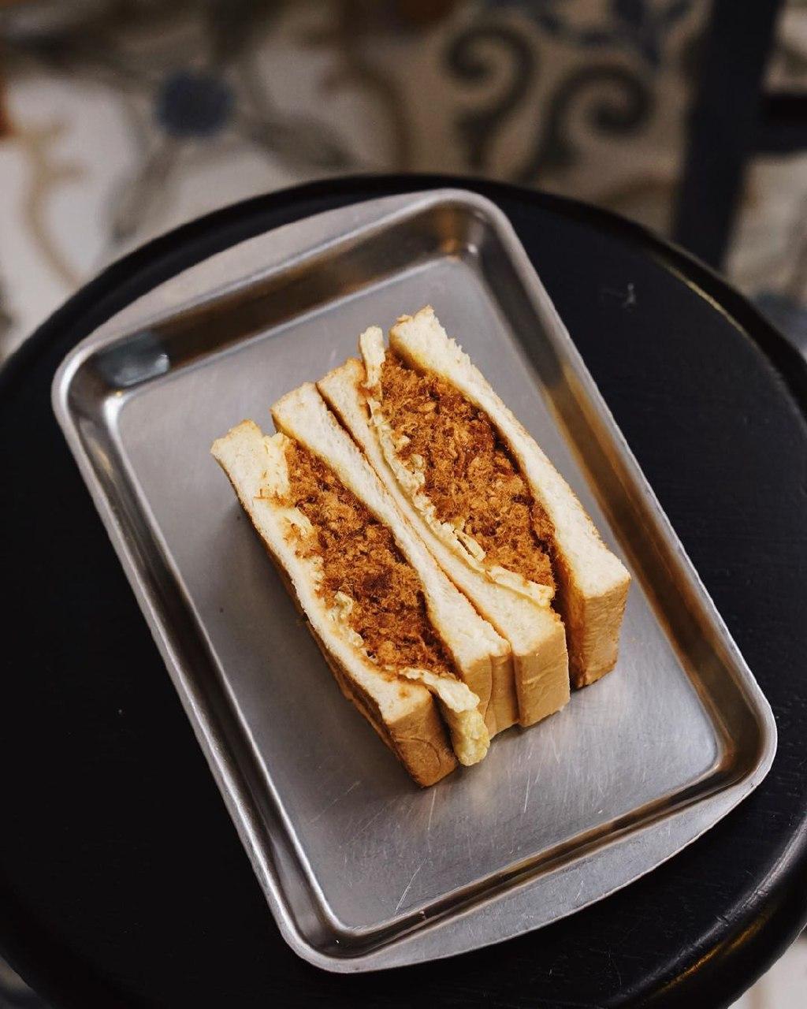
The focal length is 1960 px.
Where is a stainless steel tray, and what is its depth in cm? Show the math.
Location: (271, 669)
Edge pixels: (217, 258), (568, 911)
Size in the image = √((568 - 217)² + (911 - 258)²) = 741 px
Real size ≈ 22.3 cm
Distance = focal length × real size / size in the image = 1960 × 22.3 / 741 = 59.0 cm
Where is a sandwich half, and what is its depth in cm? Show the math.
Location: (366, 590)
Edge pixels: (251, 422), (472, 762)
Size in the image = √((472 - 251)² + (762 - 422)²) = 406 px
Real size ≈ 11.6 cm
Distance = focal length × real size / size in the image = 1960 × 11.6 / 406 = 56.0 cm
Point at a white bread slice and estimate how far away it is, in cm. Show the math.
Location: (565, 511)
Edge pixels: (422, 309), (616, 654)
Size in the image = √((616 - 422)² + (654 - 309)²) = 396 px
Real size ≈ 11.5 cm
Distance = focal length × real size / size in the image = 1960 × 11.5 / 396 = 56.9 cm
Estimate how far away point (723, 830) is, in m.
0.56
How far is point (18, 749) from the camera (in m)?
0.59
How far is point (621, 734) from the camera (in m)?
0.58
